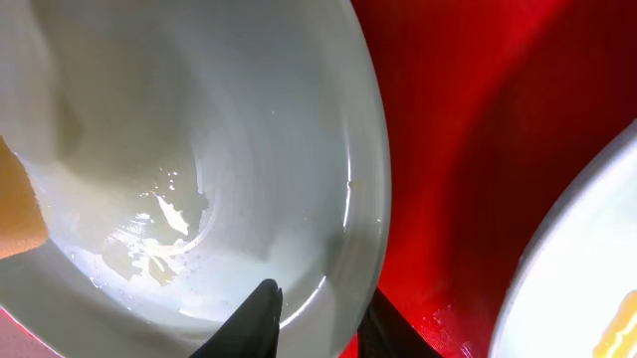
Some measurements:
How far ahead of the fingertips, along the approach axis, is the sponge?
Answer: 18 mm.
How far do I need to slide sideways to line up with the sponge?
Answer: Left: 98 mm.
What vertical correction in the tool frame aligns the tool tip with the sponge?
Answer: Up: 11 mm.
